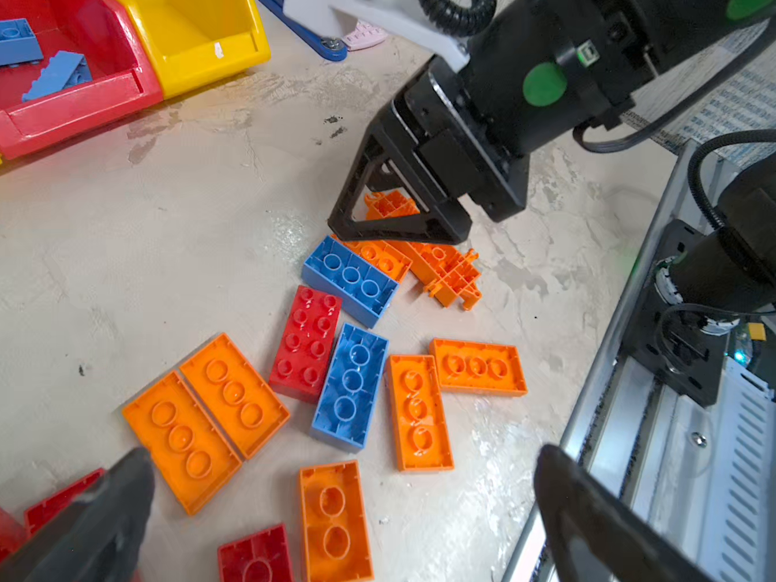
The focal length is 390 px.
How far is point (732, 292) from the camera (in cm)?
29.6
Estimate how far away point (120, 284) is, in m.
0.260
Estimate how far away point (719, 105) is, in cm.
50.5
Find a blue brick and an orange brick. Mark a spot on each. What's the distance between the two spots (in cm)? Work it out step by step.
Blue brick: at (347, 400), depth ≈ 22.8 cm
Orange brick: at (197, 462), depth ≈ 20.5 cm
Offset across the image ≈ 8.2 cm
Depth offset = 22.8 - 20.5 = 2.3 cm
Distance = √(offset across the image² + depth offset²) = √(8.2² + 2.3²) = 8.5 cm
